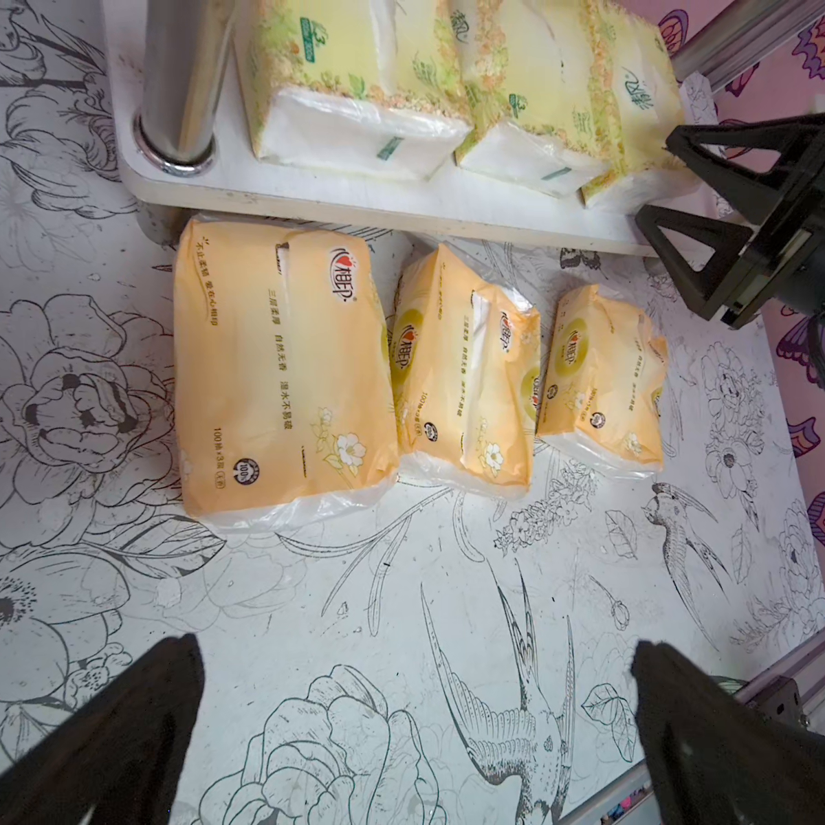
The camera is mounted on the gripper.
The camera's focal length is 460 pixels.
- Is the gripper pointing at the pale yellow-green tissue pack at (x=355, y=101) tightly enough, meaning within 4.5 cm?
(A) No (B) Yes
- A
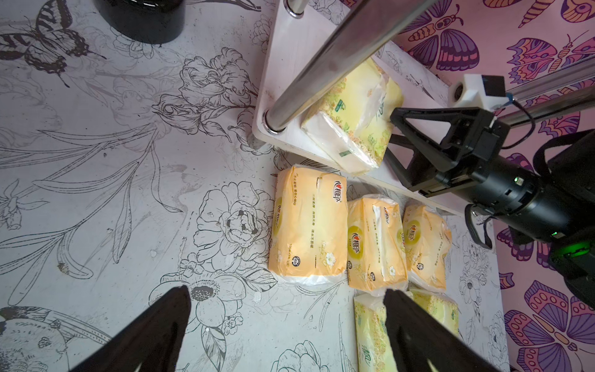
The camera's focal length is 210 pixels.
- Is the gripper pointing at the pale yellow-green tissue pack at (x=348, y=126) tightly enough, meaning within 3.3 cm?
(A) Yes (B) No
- B
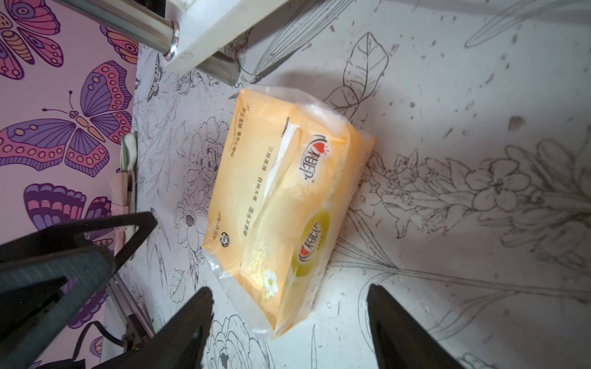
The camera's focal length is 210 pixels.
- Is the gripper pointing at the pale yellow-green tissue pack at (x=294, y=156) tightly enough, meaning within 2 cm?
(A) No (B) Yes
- A
